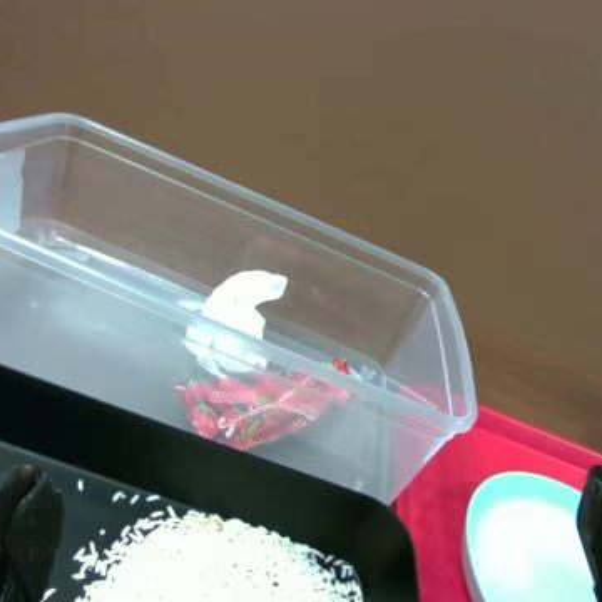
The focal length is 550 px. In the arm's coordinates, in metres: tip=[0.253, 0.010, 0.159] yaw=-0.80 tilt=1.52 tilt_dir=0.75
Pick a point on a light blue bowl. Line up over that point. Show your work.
Light blue bowl: pixel (525, 561)
Where the gripper would land: below the picture
Offset right in the picture: about 0.213 m
Offset up in the picture: about 0.155 m
Picture right, in the arm's axes = (cos(yaw), sin(yaw)) = (cos(-0.80), sin(-0.80)) = (0.697, -0.717)
Picture up, in the arm's axes = (-sin(yaw), cos(yaw)) = (0.717, 0.697)
Move = offset right * picture right + offset up * picture up = 0.213 * (0.697, -0.717) + 0.155 * (0.717, 0.697) = (0.260, -0.045) m
Goal = tip + move = (0.253, 0.010) + (0.260, -0.045) = (0.513, -0.035) m
Distance to move = sqrt(0.260^2 + (-0.045)^2) = 0.264 m
Lined up to begin with (within 0.02 m)? 0.264 >= 0.02, so no
